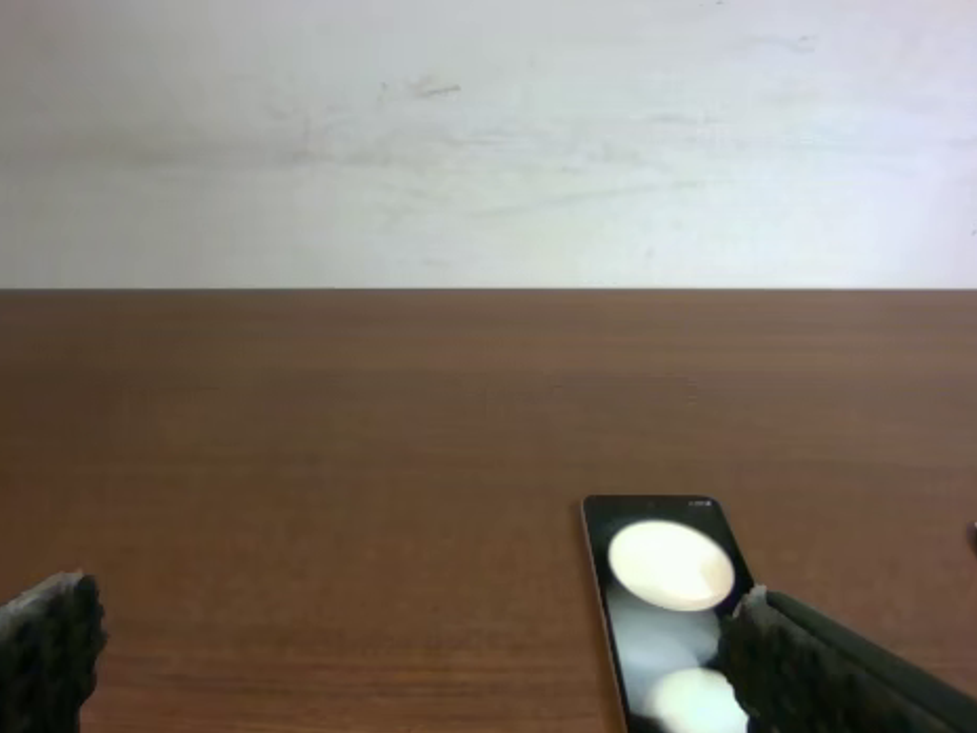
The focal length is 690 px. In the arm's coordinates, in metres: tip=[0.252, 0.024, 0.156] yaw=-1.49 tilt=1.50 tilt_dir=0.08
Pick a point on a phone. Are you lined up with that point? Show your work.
Phone: at (668, 565)
Going straight down, the gripper lands: below the image
Error right in the image ≈ 0.106 m
Error up in the image ≈ 0.172 m
Image right, in the arm's axes = (cos(yaw), sin(yaw)) = (cos(-1.49), sin(-1.49)) = (0.081, -0.997)
Image up, in the arm's axes = (-sin(yaw), cos(yaw)) = (0.997, 0.081)
Move = error right × image right + error up × image up = 0.106 × (0.081, -0.997) + 0.172 × (0.997, 0.081) = (0.180, -0.092) m
Goal = tip + move = (0.252, 0.024) + (0.180, -0.092) = (0.432, -0.068) m
Distance to move = √(0.180² + (-0.092)²) = 0.202 m
Lined up (within 0.02 m)? 0.202 ≥ 0.02, so no
